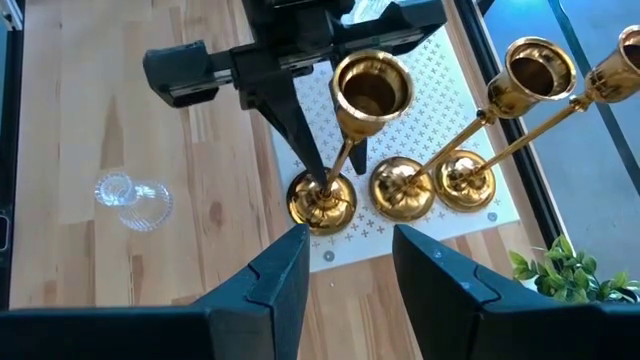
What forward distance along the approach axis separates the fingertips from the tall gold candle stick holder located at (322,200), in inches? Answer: approximately 6.9in
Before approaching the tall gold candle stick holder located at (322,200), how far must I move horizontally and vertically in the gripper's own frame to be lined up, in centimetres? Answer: 1.3cm to the left, 6.6cm down
